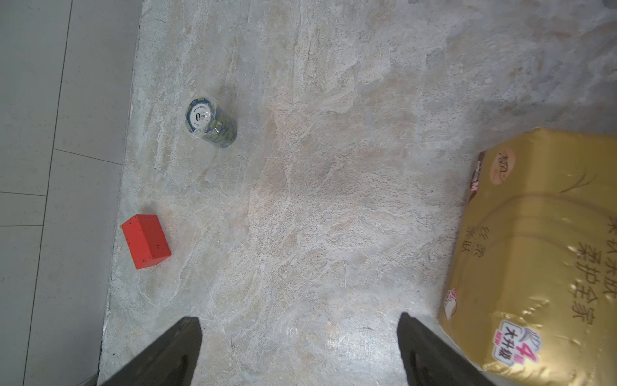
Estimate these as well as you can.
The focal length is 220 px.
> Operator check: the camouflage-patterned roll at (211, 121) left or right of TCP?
left
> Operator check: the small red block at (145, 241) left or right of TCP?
left
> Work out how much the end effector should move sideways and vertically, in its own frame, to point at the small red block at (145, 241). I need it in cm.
18.5 cm to the left; 6.7 cm down
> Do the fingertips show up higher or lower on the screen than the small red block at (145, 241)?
lower
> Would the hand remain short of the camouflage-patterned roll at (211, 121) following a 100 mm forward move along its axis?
yes
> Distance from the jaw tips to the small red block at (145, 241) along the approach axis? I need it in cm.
14.8 cm
